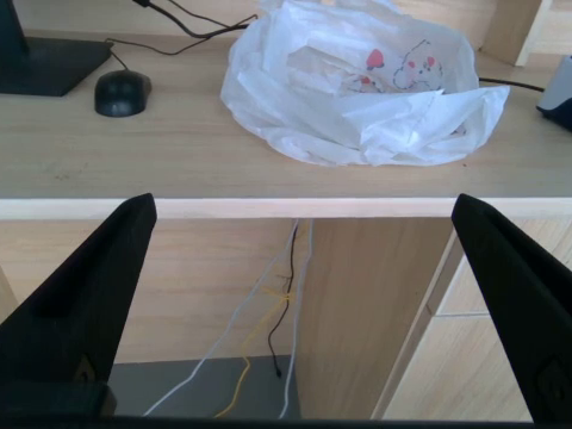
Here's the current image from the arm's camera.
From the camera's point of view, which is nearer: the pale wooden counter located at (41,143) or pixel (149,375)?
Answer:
pale wooden counter located at (41,143)
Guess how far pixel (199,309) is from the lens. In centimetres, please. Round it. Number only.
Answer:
104
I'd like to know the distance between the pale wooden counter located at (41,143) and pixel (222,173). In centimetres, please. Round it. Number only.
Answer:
17
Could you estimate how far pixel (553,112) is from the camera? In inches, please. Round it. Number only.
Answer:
18
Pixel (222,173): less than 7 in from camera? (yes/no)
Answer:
no
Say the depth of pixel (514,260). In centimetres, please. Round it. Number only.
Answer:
10
